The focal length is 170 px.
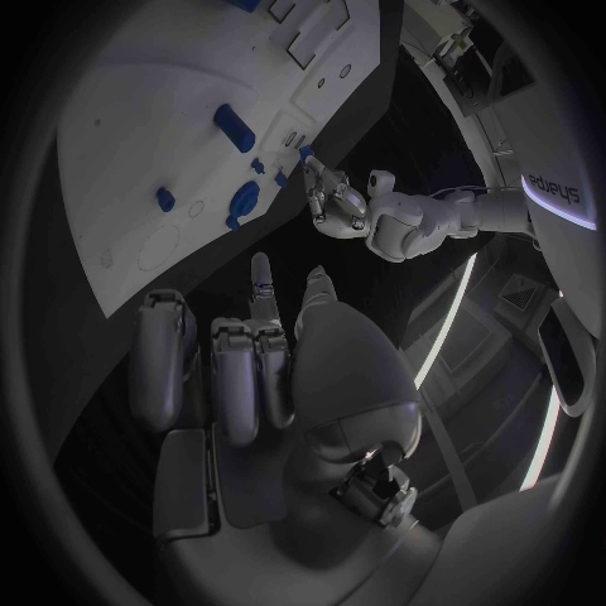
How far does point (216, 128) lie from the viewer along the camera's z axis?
0.103 metres

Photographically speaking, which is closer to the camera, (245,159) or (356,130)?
(245,159)

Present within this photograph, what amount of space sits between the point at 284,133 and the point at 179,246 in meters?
0.199

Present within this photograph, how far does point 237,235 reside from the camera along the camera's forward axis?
0.386 metres

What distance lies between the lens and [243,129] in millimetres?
98

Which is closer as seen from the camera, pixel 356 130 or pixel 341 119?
pixel 341 119

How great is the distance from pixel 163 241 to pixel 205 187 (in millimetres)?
75

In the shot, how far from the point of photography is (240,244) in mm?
449

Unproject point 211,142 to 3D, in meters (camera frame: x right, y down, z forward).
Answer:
(-0.076, -0.113, 0.111)

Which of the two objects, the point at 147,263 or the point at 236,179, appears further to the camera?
the point at 236,179

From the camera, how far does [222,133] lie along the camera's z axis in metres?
0.114

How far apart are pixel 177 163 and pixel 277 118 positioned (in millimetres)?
137

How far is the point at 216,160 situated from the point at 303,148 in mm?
196

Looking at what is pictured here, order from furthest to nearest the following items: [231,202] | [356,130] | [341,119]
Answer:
[356,130], [341,119], [231,202]

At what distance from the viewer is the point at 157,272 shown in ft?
0.620

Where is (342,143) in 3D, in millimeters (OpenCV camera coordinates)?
(145, -422, 453)

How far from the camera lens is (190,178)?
0.123 meters

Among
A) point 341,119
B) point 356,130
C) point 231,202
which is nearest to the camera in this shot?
point 231,202

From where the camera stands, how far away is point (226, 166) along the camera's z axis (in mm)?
169

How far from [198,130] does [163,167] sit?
3.5 cm

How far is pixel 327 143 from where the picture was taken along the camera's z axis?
0.367 metres

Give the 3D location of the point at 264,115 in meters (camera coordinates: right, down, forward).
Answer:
(-0.040, -0.175, 0.148)

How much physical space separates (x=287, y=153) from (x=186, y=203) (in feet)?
0.607
